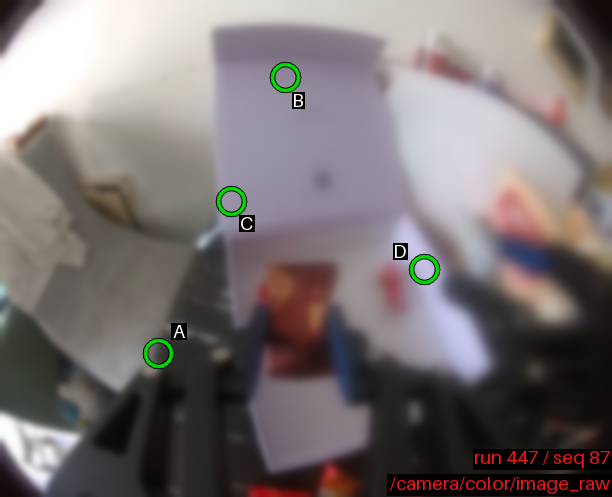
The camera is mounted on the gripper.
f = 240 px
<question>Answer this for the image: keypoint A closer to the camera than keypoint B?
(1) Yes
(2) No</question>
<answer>(1)</answer>
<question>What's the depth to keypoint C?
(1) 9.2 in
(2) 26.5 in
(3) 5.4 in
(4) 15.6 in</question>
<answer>(1)</answer>
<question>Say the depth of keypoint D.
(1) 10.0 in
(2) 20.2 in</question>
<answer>(1)</answer>
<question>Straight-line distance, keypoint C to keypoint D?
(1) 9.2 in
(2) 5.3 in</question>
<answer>(1)</answer>
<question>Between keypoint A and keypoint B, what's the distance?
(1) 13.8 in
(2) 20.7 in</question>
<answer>(1)</answer>
